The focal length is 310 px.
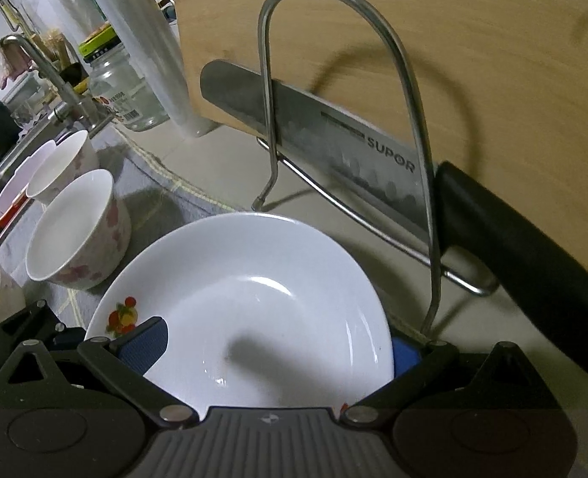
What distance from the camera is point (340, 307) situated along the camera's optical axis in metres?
0.147

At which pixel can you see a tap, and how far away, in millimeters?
(48, 73), 444 millimeters

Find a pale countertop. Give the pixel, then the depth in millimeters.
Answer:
(323, 216), 207 millimeters

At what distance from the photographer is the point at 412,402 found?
0.202ft

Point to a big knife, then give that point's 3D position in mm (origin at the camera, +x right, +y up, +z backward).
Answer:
(323, 128), at (13, 48, -131)

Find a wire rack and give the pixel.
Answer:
(365,86)

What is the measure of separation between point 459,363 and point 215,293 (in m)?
0.144

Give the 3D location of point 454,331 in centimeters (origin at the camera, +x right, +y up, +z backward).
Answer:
(8.4, -4.7, -14.5)

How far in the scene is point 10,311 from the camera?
206mm

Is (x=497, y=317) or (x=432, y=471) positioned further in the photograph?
(x=497, y=317)

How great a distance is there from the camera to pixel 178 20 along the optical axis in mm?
173

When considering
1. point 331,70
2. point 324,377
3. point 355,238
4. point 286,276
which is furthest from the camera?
point 355,238

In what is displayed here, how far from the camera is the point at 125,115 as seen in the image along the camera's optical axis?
335 millimetres

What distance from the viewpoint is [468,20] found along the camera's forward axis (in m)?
0.072

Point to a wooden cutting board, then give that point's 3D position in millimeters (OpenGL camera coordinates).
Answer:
(471, 64), at (60, 57, -81)

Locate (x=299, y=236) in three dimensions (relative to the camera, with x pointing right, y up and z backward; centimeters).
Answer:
(0.3, 0.1, -16.2)

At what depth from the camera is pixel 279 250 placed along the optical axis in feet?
0.555

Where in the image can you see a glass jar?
[128, 86]

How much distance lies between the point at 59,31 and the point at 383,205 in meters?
0.998

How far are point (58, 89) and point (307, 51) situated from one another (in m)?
0.660

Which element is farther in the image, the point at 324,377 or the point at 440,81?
the point at 324,377

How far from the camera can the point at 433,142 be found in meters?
0.106

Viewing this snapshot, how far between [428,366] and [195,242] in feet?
0.491
